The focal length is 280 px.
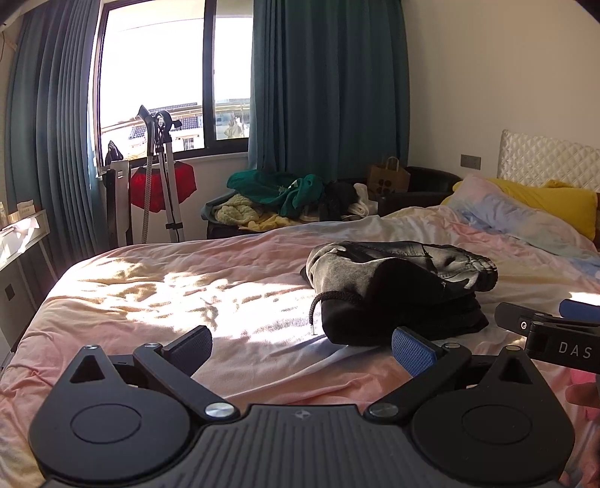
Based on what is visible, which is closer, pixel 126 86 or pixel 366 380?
pixel 366 380

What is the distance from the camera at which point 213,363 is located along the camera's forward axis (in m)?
0.37

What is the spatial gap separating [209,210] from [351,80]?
55.89 inches

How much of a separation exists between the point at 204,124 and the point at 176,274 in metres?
1.58

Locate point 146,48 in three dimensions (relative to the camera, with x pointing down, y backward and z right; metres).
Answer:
(-1.602, -1.394, -1.172)

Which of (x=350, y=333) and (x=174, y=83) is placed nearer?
(x=350, y=333)

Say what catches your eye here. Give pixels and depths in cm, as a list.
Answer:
- bed (158, 285): 56.1 cm

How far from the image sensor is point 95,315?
434 mm

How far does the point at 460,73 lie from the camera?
4.462 feet

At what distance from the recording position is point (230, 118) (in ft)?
5.91

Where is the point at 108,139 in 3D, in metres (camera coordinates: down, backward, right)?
(-0.913, -1.583, -1.458)

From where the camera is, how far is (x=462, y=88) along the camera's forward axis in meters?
1.40

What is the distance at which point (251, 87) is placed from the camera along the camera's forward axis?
5.189ft

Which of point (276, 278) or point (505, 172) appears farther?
point (505, 172)

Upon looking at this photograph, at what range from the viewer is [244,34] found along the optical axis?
155.7cm

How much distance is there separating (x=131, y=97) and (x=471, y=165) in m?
2.47

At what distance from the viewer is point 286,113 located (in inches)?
67.54

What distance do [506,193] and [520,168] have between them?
30.2cm
